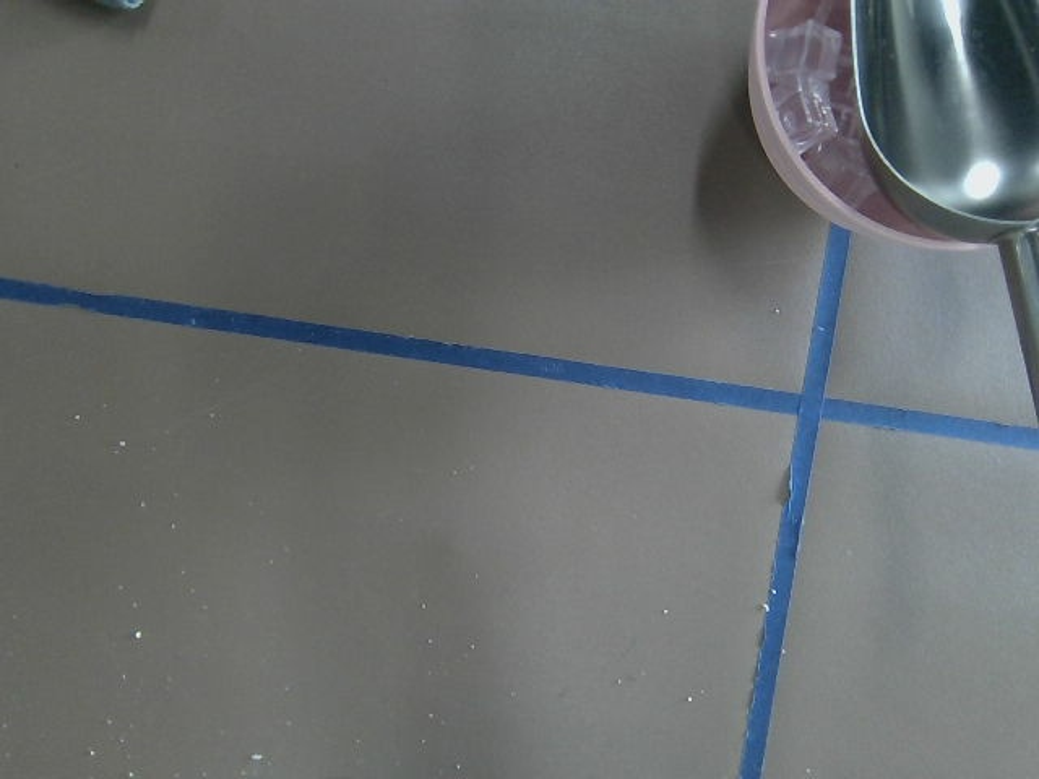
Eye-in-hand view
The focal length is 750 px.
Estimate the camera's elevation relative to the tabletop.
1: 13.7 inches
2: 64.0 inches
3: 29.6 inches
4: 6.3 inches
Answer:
1
